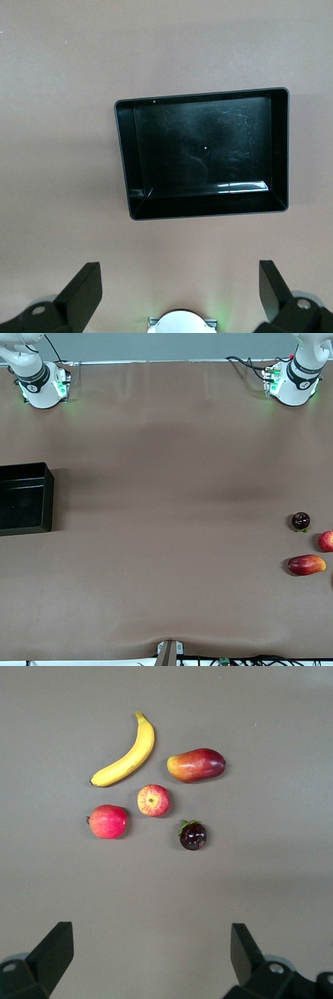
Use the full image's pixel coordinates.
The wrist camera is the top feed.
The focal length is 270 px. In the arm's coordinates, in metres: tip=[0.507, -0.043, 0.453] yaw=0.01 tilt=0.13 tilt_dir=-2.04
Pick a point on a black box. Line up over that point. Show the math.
Black box: pixel (280, 152)
Spot straight below the gripper: (203, 147)
Gap right in the image ≈ 0.160 m
Gap up in the image ≈ -0.006 m
Image right, in the arm's axes = (cos(yaw), sin(yaw)) = (cos(0.01), sin(0.01)) = (1.000, 0.010)
Image up, in the arm's axes = (-sin(yaw), cos(yaw)) = (-0.010, 1.000)
Move = gap right × image right + gap up × image up = 0.160 × (1.000, 0.010) + (-0.006) × (-0.010, 1.000) = (0.160, -0.004) m
Goal = tip + move = (0.507, -0.043) + (0.160, -0.004) = (0.667, -0.047) m
Distance to move = √(0.160² + (-0.004)²) = 0.160 m
Already lined up (within 0.02 m)? 0.160 ≥ 0.02, so no
